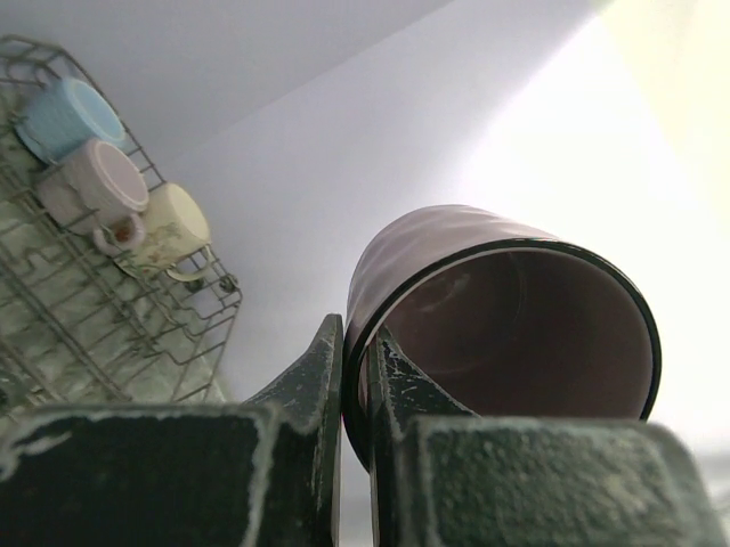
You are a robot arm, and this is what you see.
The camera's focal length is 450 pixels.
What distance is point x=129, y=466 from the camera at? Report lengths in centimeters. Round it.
3 centimeters

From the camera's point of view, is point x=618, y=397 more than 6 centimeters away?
yes

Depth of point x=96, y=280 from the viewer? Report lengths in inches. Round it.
22 inches

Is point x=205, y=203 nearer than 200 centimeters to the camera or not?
yes

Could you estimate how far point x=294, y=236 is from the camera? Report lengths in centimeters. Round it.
81 centimeters

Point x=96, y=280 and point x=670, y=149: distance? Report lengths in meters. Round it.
0.92 meters

